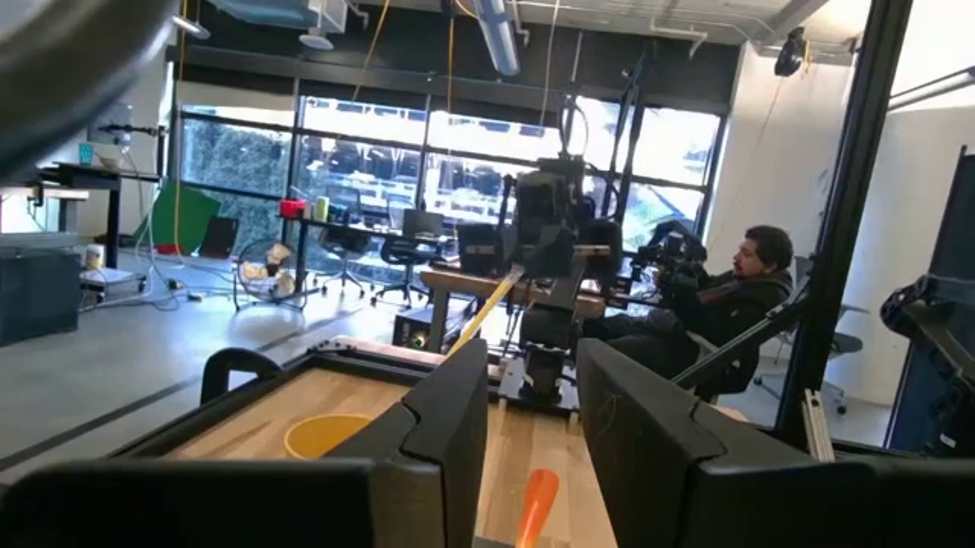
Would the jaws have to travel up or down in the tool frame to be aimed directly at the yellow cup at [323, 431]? Down.
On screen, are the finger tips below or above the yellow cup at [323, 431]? Above.
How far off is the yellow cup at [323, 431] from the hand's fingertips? 331 mm.
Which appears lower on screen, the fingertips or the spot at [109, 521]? The spot at [109, 521].
